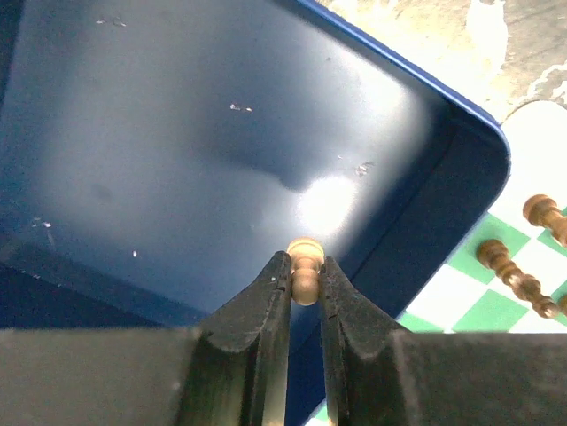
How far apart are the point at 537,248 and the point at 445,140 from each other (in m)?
0.088

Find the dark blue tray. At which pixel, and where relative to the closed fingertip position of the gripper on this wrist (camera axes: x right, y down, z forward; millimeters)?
(164, 151), offset (-63, -48, 33)

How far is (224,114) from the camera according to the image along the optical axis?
0.568 feet

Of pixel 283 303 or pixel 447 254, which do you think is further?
pixel 447 254

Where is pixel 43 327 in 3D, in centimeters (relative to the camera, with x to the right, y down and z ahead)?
(-11.7, 5.6, 19.4)

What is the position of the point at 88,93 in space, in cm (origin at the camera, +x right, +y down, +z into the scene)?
(-8.4, -5.1, 17.1)

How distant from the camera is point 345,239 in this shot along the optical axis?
0.200m

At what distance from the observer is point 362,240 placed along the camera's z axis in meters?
0.200

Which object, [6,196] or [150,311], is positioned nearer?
[6,196]

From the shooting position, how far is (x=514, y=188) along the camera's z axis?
185mm

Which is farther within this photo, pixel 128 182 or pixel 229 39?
pixel 128 182

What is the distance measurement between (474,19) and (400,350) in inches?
6.64

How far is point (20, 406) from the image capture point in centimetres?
3.1

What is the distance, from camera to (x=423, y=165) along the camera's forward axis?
0.181m

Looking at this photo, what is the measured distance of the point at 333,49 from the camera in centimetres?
15.9

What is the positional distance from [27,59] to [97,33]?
0.033 metres

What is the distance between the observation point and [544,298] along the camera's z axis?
0.631ft

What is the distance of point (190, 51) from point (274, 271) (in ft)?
0.333
